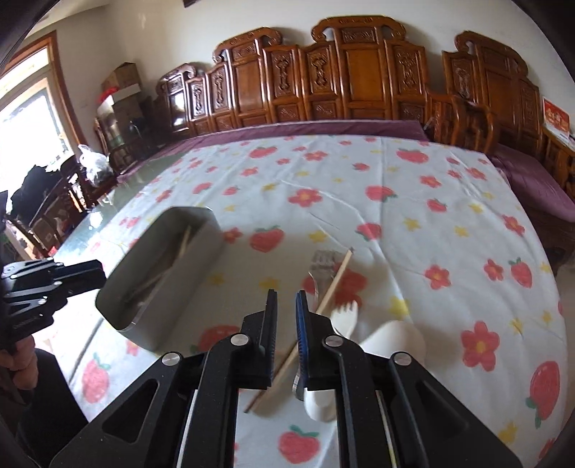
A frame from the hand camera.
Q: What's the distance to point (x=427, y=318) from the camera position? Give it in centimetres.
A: Around 18.2 centimetres.
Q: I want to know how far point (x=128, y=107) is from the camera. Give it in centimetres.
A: Around 131.1 centimetres.
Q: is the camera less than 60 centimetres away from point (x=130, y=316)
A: Yes.
